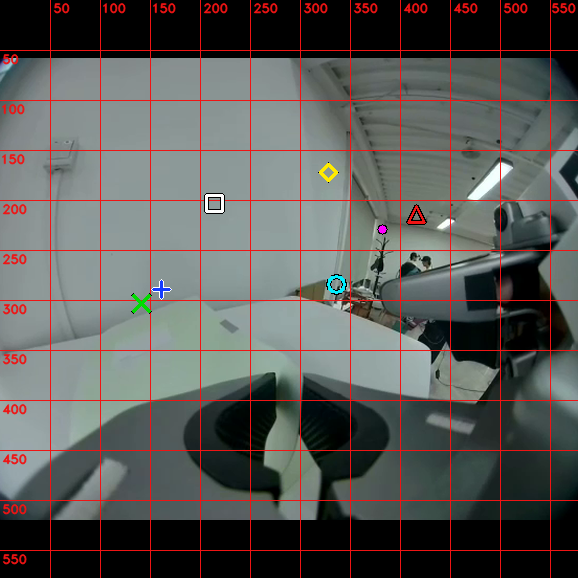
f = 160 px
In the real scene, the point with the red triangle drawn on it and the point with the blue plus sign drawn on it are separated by 554.4 cm, point to point.
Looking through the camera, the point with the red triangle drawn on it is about 358.7 cm away.
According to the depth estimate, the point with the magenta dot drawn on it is 426.1 cm from the camera.
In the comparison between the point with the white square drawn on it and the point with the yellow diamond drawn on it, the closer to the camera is the point with the white square drawn on it.
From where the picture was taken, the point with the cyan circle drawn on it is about 171.8 cm away.
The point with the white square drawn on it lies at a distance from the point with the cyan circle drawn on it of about 148.3 cm.
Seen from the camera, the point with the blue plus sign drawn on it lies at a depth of 41.7 cm.
